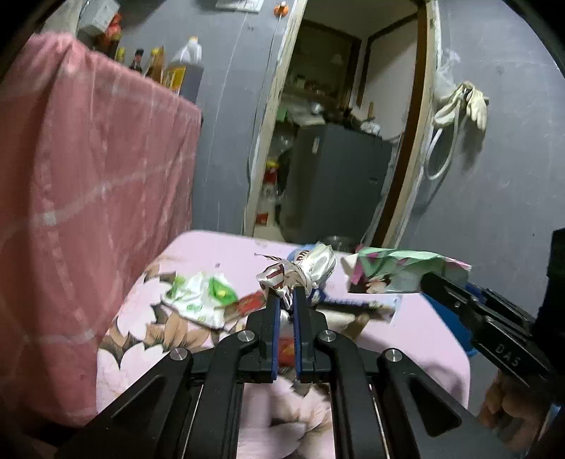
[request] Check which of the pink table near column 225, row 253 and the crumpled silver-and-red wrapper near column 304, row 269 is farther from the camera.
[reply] The pink table is deeper.
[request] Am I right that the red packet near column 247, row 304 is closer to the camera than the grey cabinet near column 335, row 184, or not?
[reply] Yes
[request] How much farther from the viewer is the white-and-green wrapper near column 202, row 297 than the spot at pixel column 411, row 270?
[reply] Close to 6.2cm.
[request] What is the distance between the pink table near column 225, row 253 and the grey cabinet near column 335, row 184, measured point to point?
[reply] 102.7cm
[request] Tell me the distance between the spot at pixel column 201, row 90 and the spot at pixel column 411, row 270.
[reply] Best guess: 78.5cm.
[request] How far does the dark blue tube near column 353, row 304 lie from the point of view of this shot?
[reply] 25.0cm, roughly.
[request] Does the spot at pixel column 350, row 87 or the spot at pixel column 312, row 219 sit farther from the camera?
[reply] The more distant is the spot at pixel column 350, row 87.
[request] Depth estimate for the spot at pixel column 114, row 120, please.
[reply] Maybe 15.3cm.
